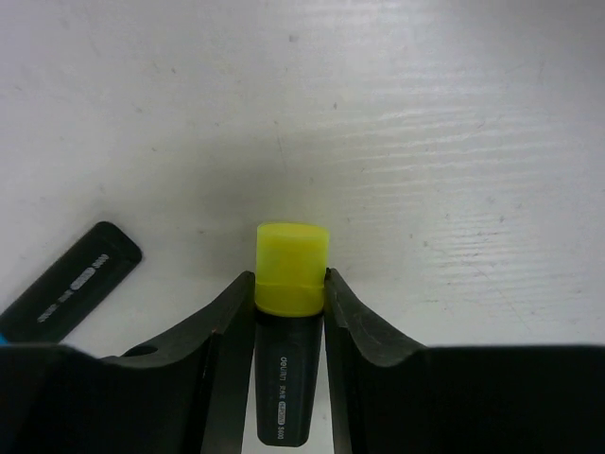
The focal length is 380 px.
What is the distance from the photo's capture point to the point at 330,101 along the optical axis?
13.9 centimetres

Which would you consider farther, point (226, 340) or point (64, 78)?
point (64, 78)

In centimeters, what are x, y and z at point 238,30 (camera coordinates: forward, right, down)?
(13.2, -2.3, -7.1)

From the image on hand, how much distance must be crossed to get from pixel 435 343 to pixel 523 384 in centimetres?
15.3

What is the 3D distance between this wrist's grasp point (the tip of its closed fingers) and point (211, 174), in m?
0.053

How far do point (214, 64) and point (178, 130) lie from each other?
0.029 meters

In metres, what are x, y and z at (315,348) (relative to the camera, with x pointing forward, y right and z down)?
(0.148, 0.004, 0.047)

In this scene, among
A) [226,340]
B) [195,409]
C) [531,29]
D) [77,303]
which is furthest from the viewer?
[77,303]

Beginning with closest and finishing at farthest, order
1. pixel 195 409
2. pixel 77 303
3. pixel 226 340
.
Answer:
pixel 195 409
pixel 226 340
pixel 77 303

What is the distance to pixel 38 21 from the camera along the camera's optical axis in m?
0.135

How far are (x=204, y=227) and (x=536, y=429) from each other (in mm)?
145

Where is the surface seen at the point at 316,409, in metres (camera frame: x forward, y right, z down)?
(0.189, 0.006, 0.091)

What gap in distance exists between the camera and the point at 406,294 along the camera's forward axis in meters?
0.165

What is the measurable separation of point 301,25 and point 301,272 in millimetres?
88

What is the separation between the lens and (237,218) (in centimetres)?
15.7

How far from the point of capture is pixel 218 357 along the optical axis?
75 mm

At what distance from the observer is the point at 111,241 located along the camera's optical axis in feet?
0.506

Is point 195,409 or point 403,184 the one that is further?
point 403,184

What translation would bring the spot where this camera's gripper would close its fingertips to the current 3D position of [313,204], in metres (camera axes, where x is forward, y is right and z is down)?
(0.004, 0.009, -0.029)

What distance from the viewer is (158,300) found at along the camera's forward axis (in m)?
0.173

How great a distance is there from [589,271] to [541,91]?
3.14 inches

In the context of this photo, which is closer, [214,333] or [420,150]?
[214,333]

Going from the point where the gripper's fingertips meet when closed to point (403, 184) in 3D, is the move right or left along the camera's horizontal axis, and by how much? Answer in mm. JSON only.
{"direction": "right", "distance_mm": 44}

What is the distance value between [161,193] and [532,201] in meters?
0.151

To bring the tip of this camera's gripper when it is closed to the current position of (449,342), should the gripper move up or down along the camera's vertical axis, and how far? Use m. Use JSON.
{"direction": "down", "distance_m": 0.033}

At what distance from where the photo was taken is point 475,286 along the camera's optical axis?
0.162 m

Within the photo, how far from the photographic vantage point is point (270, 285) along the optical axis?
0.140 metres
